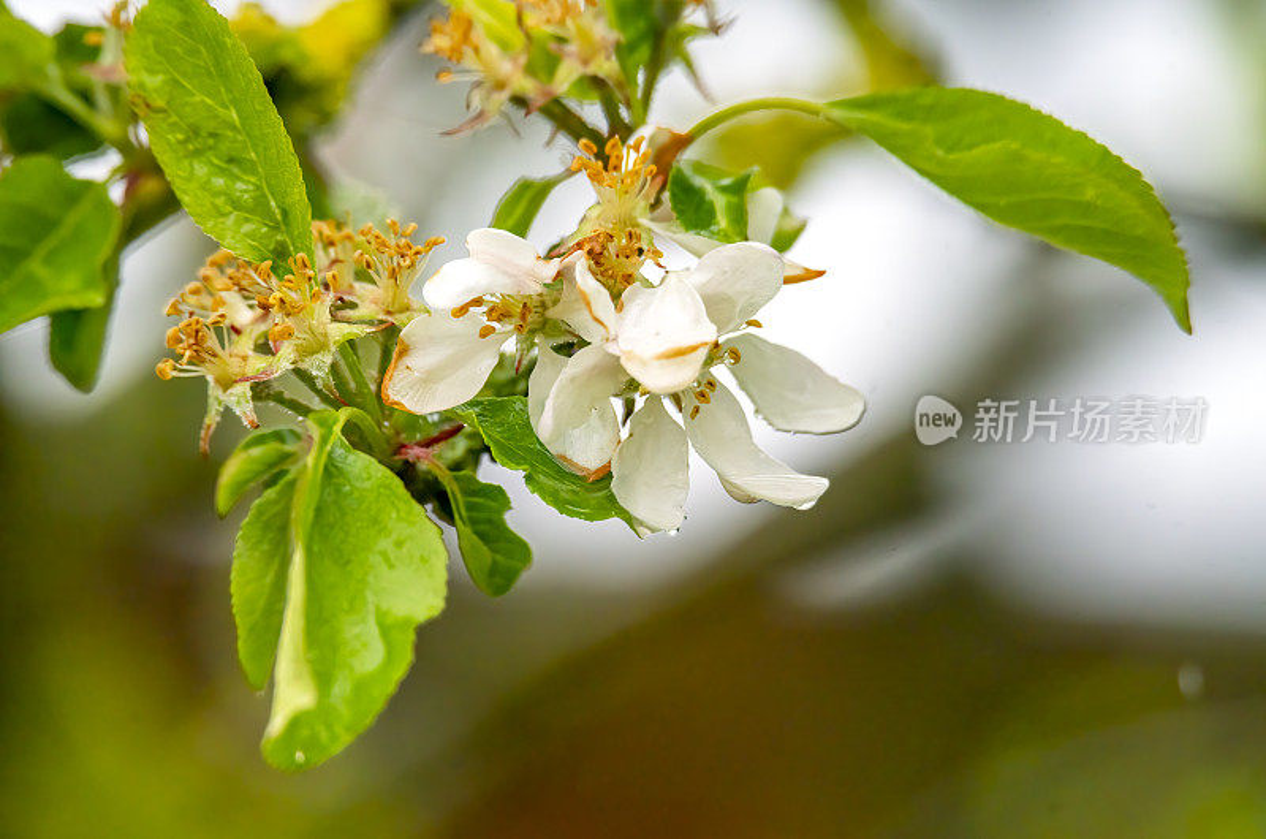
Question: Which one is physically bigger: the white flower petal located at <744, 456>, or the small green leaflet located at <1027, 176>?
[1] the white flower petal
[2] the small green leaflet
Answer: [2]

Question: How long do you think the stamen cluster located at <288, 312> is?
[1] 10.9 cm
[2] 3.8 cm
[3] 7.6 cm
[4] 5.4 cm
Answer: [2]

